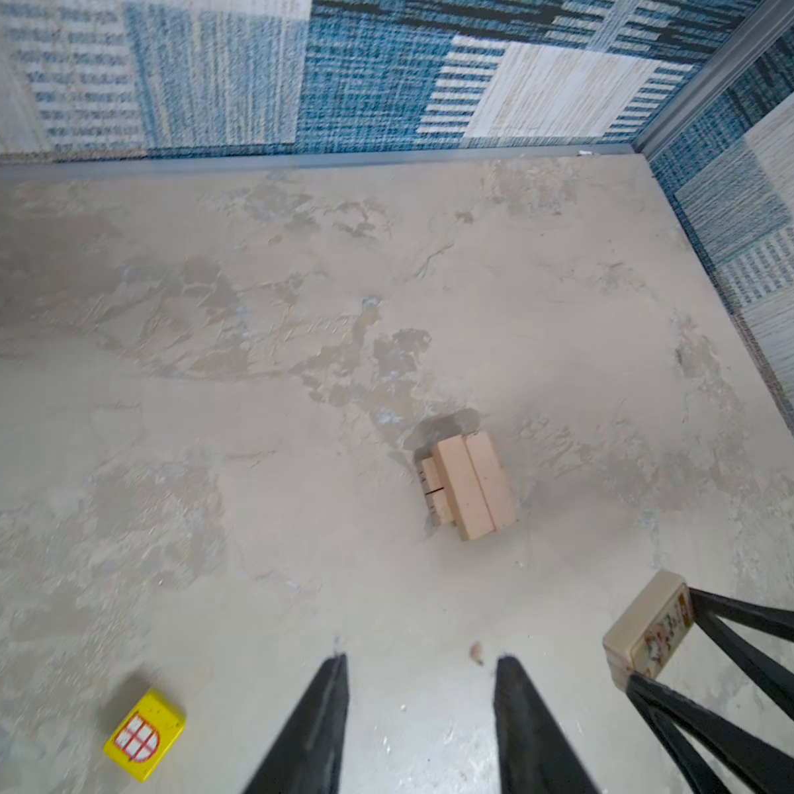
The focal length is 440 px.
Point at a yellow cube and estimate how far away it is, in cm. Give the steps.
Location: (141, 742)
Edges: (126, 718), (167, 752)
Span in the image = sqrt((167 - 126)^2 + (752 - 718)^2) = 53 px
Physical span: about 2.8 cm
Depth = focal length * physical span / span in the image = 440 * 2.8 / 53 = 23.2 cm
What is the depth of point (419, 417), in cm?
39.3
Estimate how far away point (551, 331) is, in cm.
48.6
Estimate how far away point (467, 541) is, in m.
0.373
